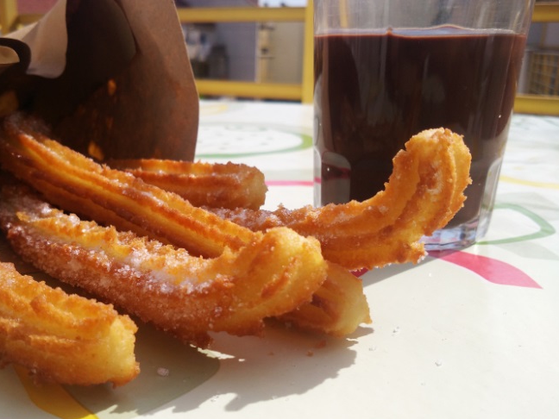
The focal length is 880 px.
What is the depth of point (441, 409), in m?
0.224
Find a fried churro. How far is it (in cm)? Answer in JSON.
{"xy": [15, 297], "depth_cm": 23.5}
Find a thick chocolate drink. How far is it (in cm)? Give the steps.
Location: (411, 103)
Opposite edges: (317, 129), (518, 72)
Size in pixels = √((518 − 317)² + (129 − 72)²) = 209 px
Physical size ≈ 7.3 cm
Distance = focal length × physical size / size in pixels = 880 × 7.3 / 209 = 30.7 cm
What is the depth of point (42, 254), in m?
0.269
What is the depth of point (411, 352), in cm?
24.6
